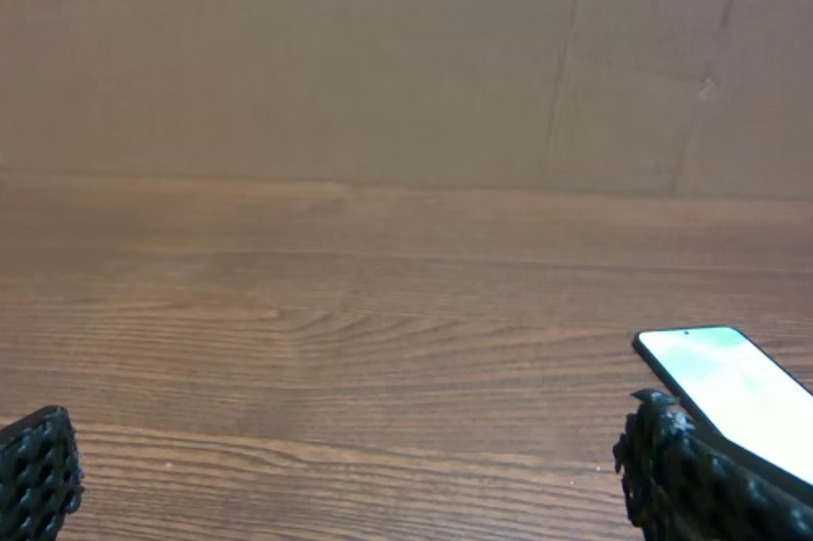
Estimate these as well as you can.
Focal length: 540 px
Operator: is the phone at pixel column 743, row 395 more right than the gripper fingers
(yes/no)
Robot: Yes.
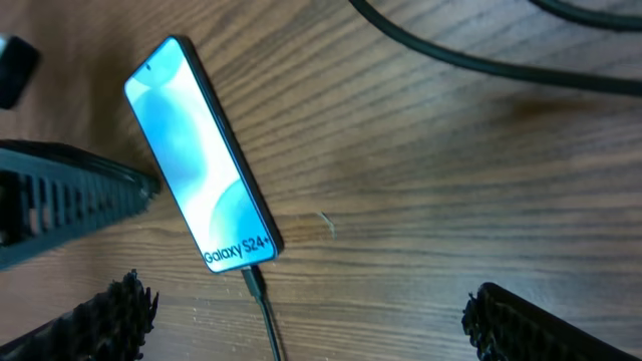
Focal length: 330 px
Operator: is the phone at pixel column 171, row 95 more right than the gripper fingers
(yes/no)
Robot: No.
